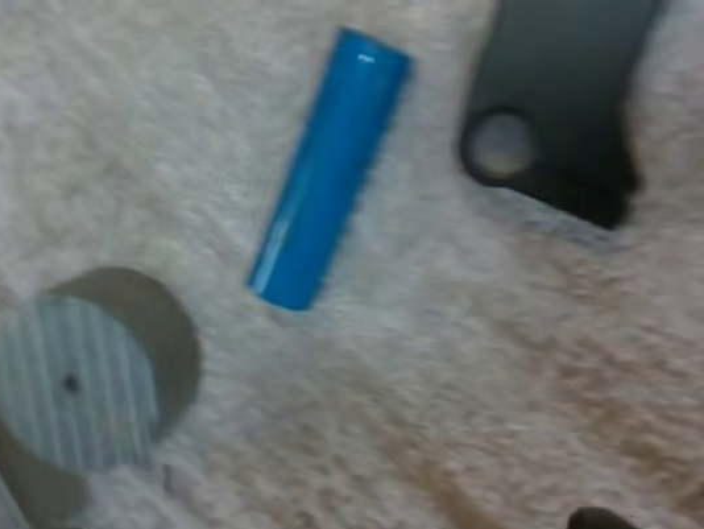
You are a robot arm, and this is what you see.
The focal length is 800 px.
What's the grasp width for the loose blue cylinder at column 328, row 169?
Answer: 0.018 m
Estimate how far from the lens the round ribbed metal disc at column 77, row 383 is.
Answer: 0.206 m
Whats the length of the loose blue cylinder at column 328, row 169
Answer: 0.065 m
